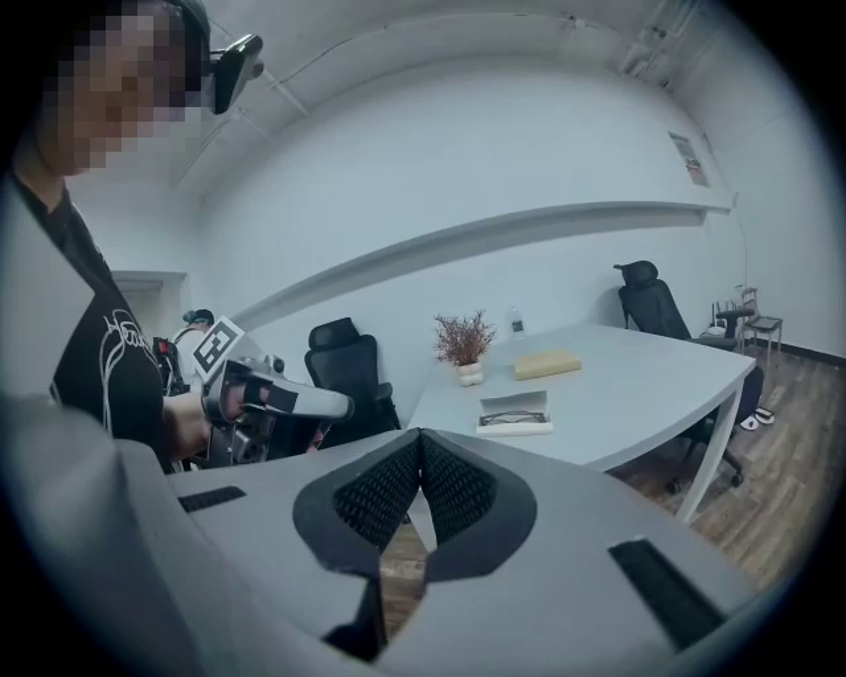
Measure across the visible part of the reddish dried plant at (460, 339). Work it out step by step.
Actual size ≈ 22.4 cm
Edge pixels: (435, 342), (495, 336)
Size in pixels = sqrt((495 - 435)^2 + (342 - 336)^2) = 60 px
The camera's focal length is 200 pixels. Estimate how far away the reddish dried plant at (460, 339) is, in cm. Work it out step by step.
Depth = focal length * actual size / size in pixels = 200 * 22.4 / 60 = 74.7 cm
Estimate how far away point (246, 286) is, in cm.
137.3
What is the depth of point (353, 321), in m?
1.387
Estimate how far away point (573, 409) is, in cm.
39.2
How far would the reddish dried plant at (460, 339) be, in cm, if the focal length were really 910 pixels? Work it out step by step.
Depth = focal length * actual size / size in pixels = 910 * 22.4 / 60 = 339.7 cm
